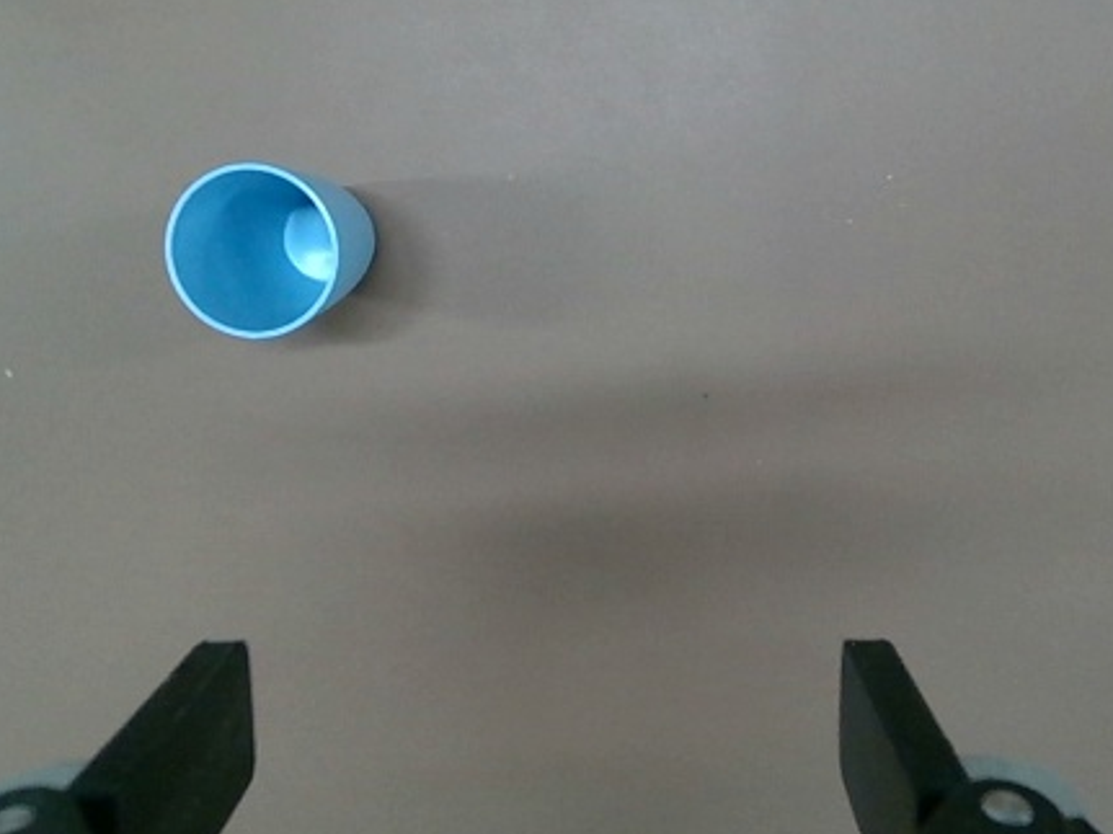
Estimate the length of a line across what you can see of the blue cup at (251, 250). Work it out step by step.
Actual span: about 9.9 cm
Endpoints: (166, 250), (373, 250)
Span in the image = 373 - 166 = 207 px
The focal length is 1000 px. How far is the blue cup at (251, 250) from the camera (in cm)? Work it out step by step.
Depth = focal length * actual span / span in the image = 1000 * 9.9 / 207 = 47.8 cm
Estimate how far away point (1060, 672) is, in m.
0.557
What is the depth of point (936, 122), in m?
0.525
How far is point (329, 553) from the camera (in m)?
0.568
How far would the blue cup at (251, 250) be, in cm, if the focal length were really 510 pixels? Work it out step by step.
Depth = focal length * actual span / span in the image = 510 * 9.9 / 207 = 24.4 cm
